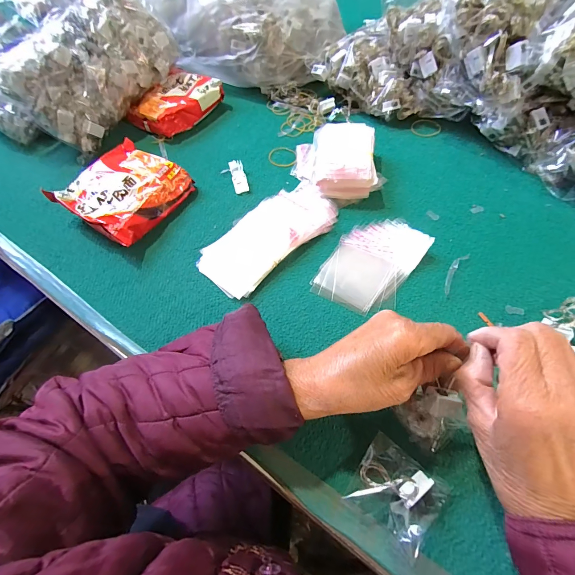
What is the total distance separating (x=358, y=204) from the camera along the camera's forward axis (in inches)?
16.22

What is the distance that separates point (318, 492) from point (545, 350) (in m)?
0.200

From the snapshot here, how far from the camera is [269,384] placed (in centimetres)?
21.9

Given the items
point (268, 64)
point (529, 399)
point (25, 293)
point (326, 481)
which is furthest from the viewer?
point (25, 293)

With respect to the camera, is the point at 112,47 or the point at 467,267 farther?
the point at 112,47

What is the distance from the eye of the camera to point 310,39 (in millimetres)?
518

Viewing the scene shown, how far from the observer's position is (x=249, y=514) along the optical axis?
37.5cm

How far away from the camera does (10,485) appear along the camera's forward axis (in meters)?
0.177

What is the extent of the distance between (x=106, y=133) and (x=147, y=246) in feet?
0.809

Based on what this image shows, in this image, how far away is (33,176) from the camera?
1.615 feet

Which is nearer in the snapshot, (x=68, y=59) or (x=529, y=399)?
(x=529, y=399)

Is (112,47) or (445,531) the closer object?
(445,531)

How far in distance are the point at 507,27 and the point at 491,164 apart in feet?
0.511

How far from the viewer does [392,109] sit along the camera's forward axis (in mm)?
473

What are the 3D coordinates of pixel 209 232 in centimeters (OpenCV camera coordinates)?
(-10.5, -7.4, 40.7)

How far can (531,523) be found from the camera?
180 millimetres

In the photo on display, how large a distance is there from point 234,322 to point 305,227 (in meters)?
0.172

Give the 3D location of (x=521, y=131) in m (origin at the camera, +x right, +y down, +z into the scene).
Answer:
(0.312, -0.208, 0.406)

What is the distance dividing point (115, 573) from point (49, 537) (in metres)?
0.070

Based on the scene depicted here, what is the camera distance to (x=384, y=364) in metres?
0.206

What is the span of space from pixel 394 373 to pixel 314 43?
1.885 ft

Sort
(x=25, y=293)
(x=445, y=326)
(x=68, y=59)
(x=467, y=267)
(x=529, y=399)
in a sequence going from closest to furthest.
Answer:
(x=529, y=399) < (x=445, y=326) < (x=467, y=267) < (x=68, y=59) < (x=25, y=293)

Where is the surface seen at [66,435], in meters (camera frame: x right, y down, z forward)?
(-0.160, 0.107, 0.220)
